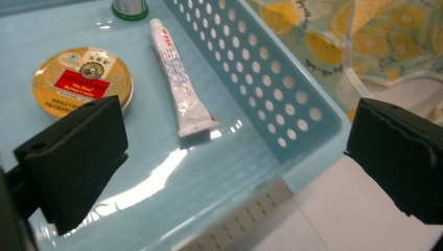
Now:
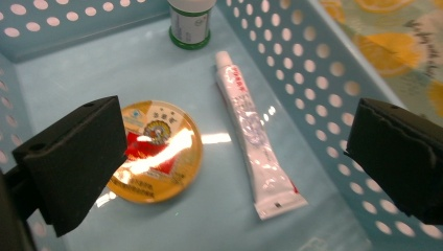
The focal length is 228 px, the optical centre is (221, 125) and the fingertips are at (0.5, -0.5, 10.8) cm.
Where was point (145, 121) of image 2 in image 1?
[81, 62]
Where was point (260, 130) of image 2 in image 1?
[183, 73]
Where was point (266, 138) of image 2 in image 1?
[188, 79]
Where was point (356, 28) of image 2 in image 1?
[260, 2]
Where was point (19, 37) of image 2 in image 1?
out of view
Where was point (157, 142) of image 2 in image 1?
[91, 77]
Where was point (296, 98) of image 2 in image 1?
[215, 52]
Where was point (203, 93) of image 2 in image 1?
[139, 51]
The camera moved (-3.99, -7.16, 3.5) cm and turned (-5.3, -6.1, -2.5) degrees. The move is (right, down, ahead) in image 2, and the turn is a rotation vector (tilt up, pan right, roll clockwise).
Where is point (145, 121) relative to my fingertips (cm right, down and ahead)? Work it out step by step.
Same point in image 1: (81, 62)
Lens distortion: small
Corrected for the turn = (81, 62) rotated by (5.3, 6.1, 2.5) degrees = (112, 38)
Parallax in y = 38 - 121 = -83 px
Pixels from centre = 38 - 125 = -87 px
Depth = (focal length · move down - pixels from centre · move ahead) / parallax = (228 · (-7.16) - (-87) · 3.5) / (-83) = (-1632.48 - (-304.5)) / (-83) = -1327.98 / (-83) = 16.0 cm
Right of the camera = (x - centre x) · depth / focal length = (145 - 221) · 16.0 / 228 = -5.3 cm
Down from the camera = (y - centre y) · depth / focal length = (121 - 125) · 16.0 / 228 = -0.3 cm
Offset = (right, down, depth) - fingertips = (-5.3, -0.3, 16.0) - (0.5, -0.5, 10.8) = (-5.8, 0.2, 5.2) cm
Would the fingertips close on that exact spot? no
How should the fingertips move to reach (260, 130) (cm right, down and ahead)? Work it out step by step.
Same point in image 1: (183, 73)
Lens distortion: small
Corrected for the turn = (183, 73) rotated by (5.3, 6.1, 2.5) degrees = (210, 50)
Parallax in y = 50 - 130 = -80 px
Pixels from centre = 50 - 125 = -75 px
Depth = (focal length · move down - pixels from centre · move ahead) / parallax = (228 · (-7.16) - (-75) · 3.5) / (-80) = (-1632.48 - (-262.5)) / (-80) = -1369.98 / (-80) = 17.1 cm
Right of the camera = (x - centre x) · depth / focal length = (260 - 221) · 17.1 / 228 = 2.9 cm
Down from the camera = (y - centre y) · depth / focal length = (130 - 125) · 17.1 / 228 = 0.4 cm
Offset = (right, down, depth) - fingertips = (2.9, 0.4, 17.1) - (0.5, -0.5, 10.8) = (2.4, 0.9, 6.3) cm
Would the fingertips close on that exact spot? no
